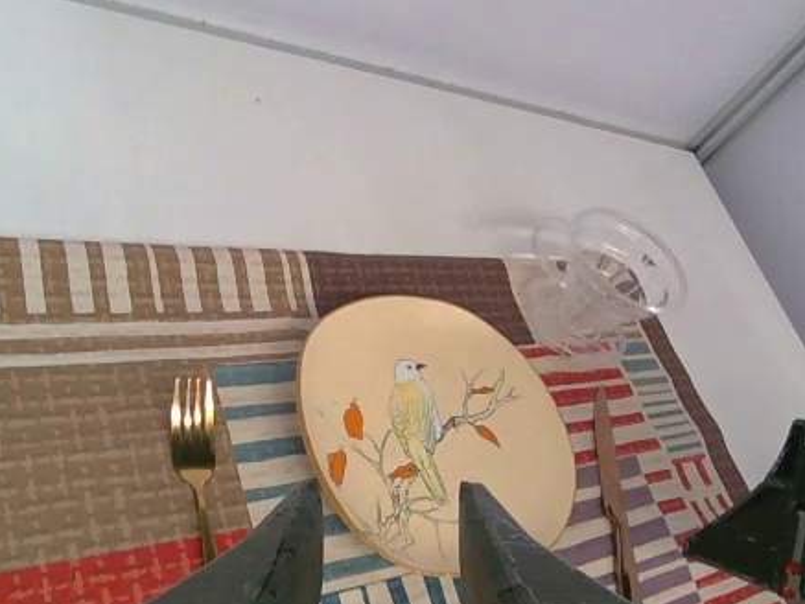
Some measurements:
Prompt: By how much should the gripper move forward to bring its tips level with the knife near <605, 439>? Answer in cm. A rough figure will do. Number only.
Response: 26

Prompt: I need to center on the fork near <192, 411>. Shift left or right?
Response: left

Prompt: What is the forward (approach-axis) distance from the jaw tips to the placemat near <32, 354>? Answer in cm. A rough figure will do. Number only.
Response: 19

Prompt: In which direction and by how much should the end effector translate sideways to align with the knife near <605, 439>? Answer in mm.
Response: right by 163

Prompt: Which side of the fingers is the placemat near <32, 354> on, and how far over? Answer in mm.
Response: left by 193

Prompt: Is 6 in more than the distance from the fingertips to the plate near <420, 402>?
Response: No

